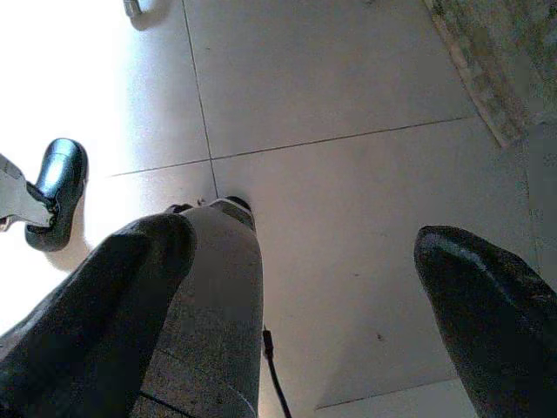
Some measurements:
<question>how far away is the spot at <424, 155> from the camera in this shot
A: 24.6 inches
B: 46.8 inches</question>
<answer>A</answer>
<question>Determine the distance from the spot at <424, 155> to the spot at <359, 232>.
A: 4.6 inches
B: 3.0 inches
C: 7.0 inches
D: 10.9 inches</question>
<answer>C</answer>
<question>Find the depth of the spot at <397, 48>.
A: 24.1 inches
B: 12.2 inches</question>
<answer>A</answer>
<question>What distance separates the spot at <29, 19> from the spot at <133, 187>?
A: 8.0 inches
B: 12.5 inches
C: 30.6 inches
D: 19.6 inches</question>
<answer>B</answer>
